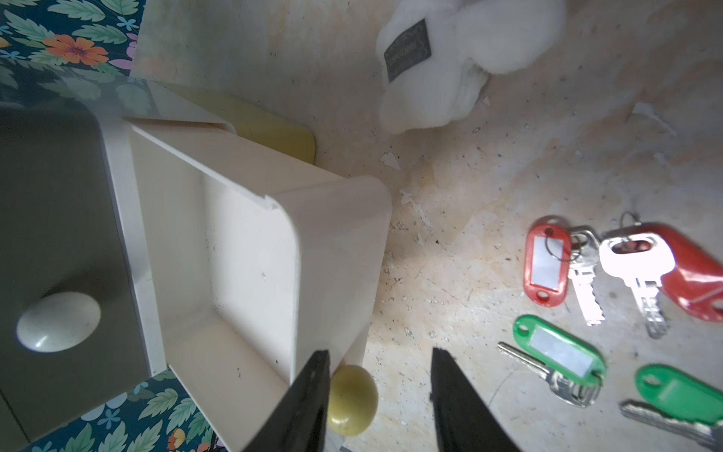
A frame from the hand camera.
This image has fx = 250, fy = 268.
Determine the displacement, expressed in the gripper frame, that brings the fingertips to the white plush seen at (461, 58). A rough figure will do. Measured from the fingertips in gripper coordinates, the white plush seen at (461, 58) lies 4 cm to the right, 10 cm up and 8 cm forward.
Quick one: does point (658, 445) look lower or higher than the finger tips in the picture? In the picture, point (658, 445) appears lower than the finger tips.
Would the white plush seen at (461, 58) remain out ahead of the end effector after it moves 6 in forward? Nope
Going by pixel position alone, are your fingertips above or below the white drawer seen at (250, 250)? In the image, the fingertips are below the white drawer seen at (250, 250).
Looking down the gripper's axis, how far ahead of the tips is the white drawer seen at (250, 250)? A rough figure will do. The white drawer seen at (250, 250) is 11 cm ahead.
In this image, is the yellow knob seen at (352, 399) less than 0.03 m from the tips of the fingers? Nope
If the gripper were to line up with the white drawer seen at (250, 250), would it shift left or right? Left, no doubt.
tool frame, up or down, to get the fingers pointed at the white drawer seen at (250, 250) In the tool frame, pointing straight at the white drawer seen at (250, 250) requires the gripper to move down.
